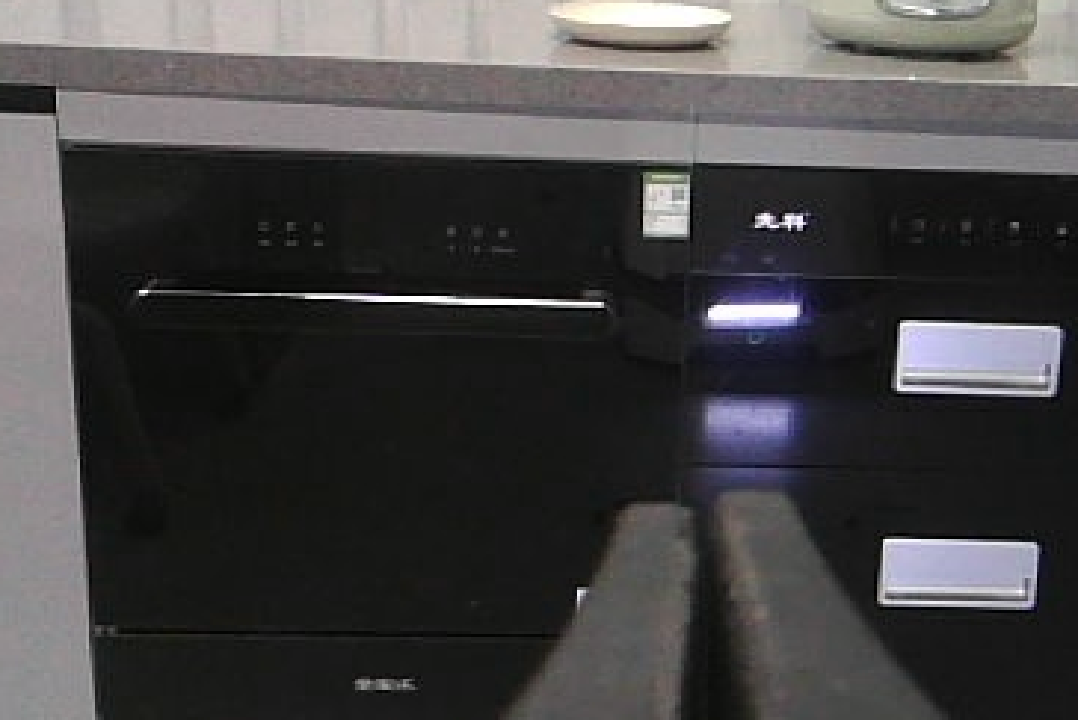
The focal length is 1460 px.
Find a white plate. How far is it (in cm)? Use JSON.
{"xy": [602, 19], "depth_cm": 148.3}
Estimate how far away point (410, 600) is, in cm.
149.2
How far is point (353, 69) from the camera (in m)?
1.348
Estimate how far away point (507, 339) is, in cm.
142.2
